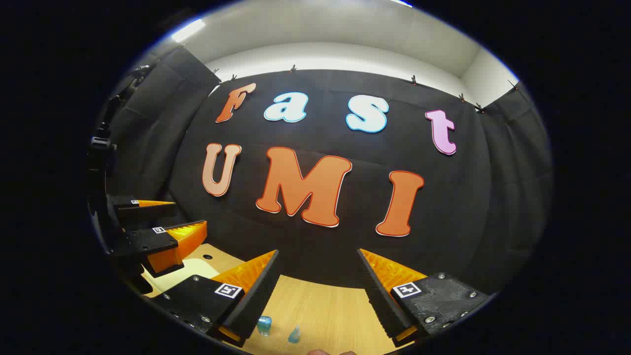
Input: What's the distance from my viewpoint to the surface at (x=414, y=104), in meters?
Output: Maybe 0.552 m.
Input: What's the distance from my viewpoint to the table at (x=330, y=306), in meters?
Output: Maybe 0.516 m.
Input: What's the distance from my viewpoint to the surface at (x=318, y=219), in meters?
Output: Maybe 0.599 m.
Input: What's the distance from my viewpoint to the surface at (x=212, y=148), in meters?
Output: Maybe 0.697 m.
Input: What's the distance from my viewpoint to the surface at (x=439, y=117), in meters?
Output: Maybe 0.520 m.
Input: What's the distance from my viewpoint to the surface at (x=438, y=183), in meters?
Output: Maybe 0.533 m.
